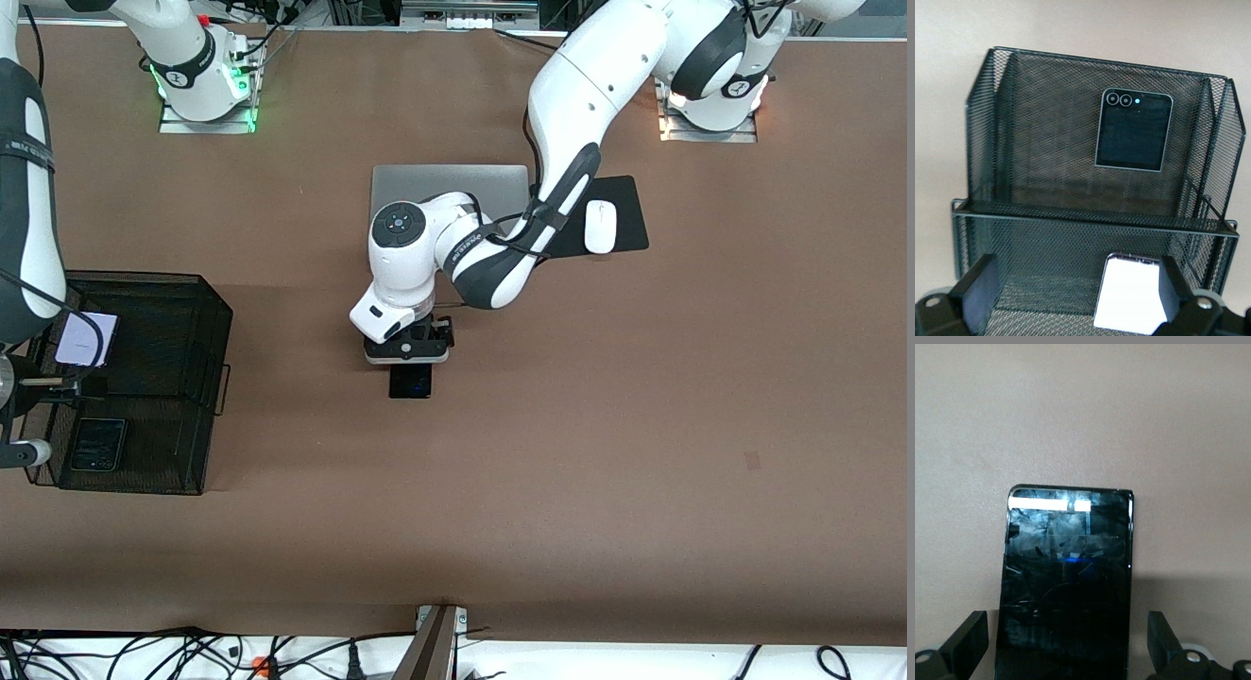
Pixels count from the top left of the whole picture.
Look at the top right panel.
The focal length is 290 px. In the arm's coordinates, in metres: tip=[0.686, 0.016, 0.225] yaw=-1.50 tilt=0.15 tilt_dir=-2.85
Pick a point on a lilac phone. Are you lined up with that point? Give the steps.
Lilac phone: at (1131, 292)
Going straight down, the gripper lands at: (1084, 159)
Offset right in the picture ≈ 0.044 m
Offset up in the picture ≈ -0.097 m
Picture right, in the arm's axes = (cos(yaw), sin(yaw)) = (cos(-1.50), sin(-1.50)) = (0.071, -0.997)
Picture up, in the arm's axes = (-sin(yaw), cos(yaw)) = (0.997, 0.071)
Move = offset right × picture right + offset up × picture up = 0.044 × (0.071, -0.997) + (-0.097) × (0.997, 0.071) = (-0.094, -0.051) m
New position = tip + move = (0.686, 0.016) + (-0.094, -0.051) = (0.592, -0.035) m
Distance to move = √((-0.094)² + (-0.051)²) = 0.107 m
Lined up (within 0.02 m)? 0.107 ≥ 0.02, so no
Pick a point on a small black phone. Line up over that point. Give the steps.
Small black phone: at (1134, 131)
Going straight down, the gripper lands at: (1084, 159)
Offset right in the picture ≈ 0.053 m
Offset up in the picture ≈ 0.051 m
Picture right, in the arm's axes = (cos(yaw), sin(yaw)) = (cos(-1.50), sin(-1.50)) = (0.071, -0.997)
Picture up, in the arm's axes = (-sin(yaw), cos(yaw)) = (0.997, 0.071)
Move = offset right × picture right + offset up × picture up = 0.053 × (0.071, -0.997) + 0.051 × (0.997, 0.071) = (0.055, -0.049) m
New position = tip + move = (0.686, 0.016) + (0.055, -0.049) = (0.741, -0.033) m
Distance to move = √(0.055² + (-0.049)²) = 0.074 m
Lined up before the move (within 0.02 m)? 0.074 ≥ 0.02, so no
